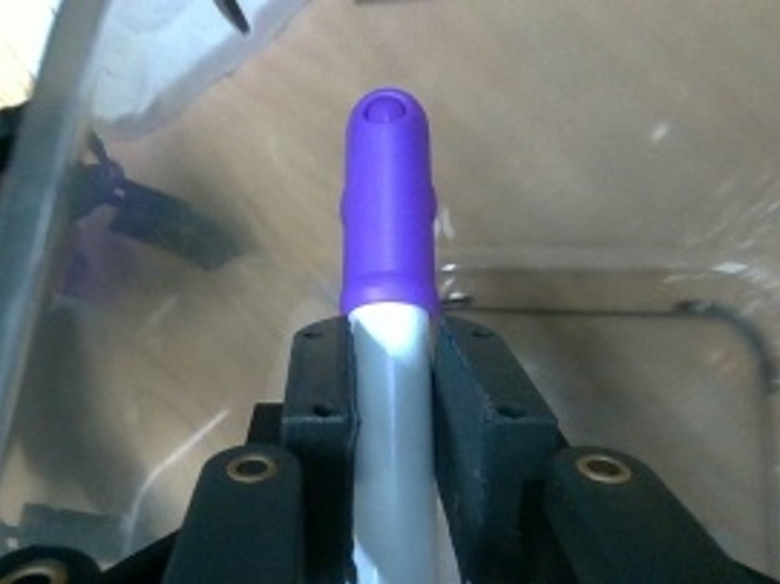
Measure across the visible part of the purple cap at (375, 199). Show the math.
True size ≈ 1.9 cm
Edge pixels: (341, 199), (436, 199)
Size in the image = 436 - 341 = 95 px
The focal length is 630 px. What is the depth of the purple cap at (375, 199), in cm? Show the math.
Depth = focal length * true size / size in the image = 630 * 1.9 / 95 = 12.6 cm
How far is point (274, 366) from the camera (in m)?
0.210
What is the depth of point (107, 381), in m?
0.228
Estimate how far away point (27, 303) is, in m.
0.086
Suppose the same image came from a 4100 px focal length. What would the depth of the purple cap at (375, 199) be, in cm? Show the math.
Depth = focal length * true size / size in the image = 4100 * 1.9 / 95 = 82.0 cm
